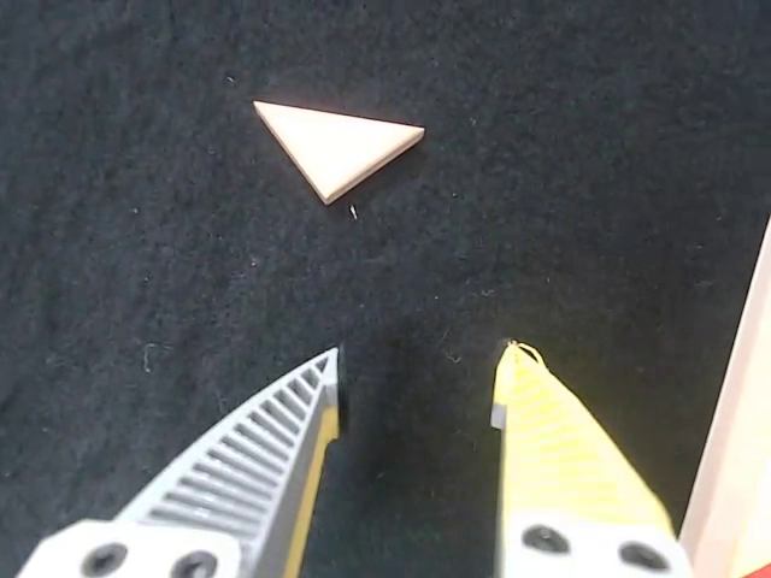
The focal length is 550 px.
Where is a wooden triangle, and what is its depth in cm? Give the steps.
Pixel: (337, 145)
Opposite edges: (325, 204), (339, 114)
Size in the image = sqrt((339 - 325)^2 + (204 - 114)^2) = 91 px
Physical size: about 2.7 cm
Depth = focal length * physical size / size in the image = 550 * 2.7 / 91 = 16.3 cm
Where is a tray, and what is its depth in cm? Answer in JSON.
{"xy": [736, 446], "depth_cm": 14.7}
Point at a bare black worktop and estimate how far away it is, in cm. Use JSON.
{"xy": [143, 302], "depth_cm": 15.6}
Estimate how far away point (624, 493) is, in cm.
8.3
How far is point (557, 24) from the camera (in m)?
0.172
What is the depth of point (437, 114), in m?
0.166
